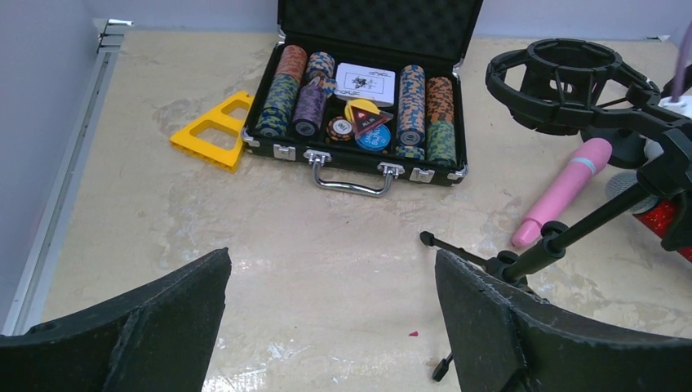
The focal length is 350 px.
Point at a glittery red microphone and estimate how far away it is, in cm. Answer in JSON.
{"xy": [654, 211], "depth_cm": 44.2}
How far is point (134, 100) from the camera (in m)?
0.50
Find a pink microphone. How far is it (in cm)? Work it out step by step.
Position in the image: (587, 163)
Opposite edges: (551, 184), (570, 202)
Span in the image = sqrt((570 - 551)**2 + (202 - 184)**2) = 26 px
Real span ~ 3.4 cm
Distance from the camera = focal length * real span / span in the image = 350 * 3.4 / 26 = 45.8 cm
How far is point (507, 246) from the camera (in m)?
0.45
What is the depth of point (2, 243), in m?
0.37
